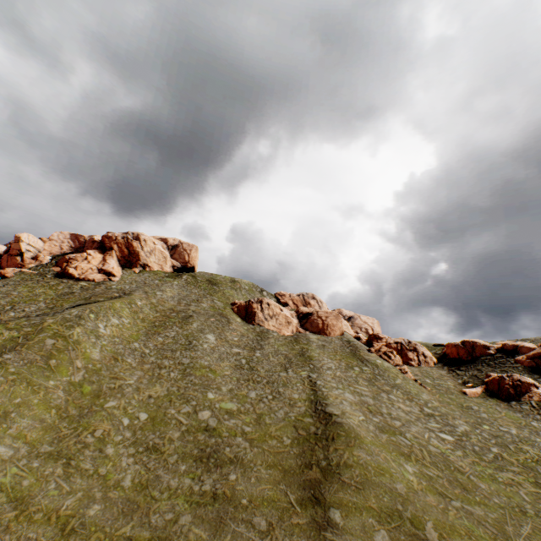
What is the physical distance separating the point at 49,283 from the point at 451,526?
70769 millimetres

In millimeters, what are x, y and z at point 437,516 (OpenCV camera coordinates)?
(10897, 16029, 17656)

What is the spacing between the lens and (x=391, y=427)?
2744 centimetres

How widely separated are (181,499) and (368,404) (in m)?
21.5

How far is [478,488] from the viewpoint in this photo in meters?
21.2

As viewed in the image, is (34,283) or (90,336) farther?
(34,283)

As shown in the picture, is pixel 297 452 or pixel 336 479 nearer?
pixel 336 479

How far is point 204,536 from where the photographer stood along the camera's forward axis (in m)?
15.6

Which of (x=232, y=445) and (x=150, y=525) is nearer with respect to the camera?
(x=150, y=525)

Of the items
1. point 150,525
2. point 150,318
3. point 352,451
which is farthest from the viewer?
point 150,318

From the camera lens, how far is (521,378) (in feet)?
126

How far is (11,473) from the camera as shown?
1745cm

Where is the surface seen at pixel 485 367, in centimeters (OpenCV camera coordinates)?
(3681, 1656, 4628)

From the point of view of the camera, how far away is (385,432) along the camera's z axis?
26125 millimetres

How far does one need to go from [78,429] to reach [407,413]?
3289 cm

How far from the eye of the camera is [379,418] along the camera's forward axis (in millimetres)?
28516

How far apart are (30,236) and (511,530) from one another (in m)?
93.1

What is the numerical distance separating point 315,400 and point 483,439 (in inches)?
690

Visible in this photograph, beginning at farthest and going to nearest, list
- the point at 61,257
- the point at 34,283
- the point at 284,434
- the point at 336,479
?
the point at 61,257, the point at 34,283, the point at 284,434, the point at 336,479

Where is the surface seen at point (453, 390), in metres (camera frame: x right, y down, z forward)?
(27.13, 17.85, 40.09)

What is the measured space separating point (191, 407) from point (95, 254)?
55.9m

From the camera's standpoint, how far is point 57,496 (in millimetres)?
17016

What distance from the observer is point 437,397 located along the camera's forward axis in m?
37.4
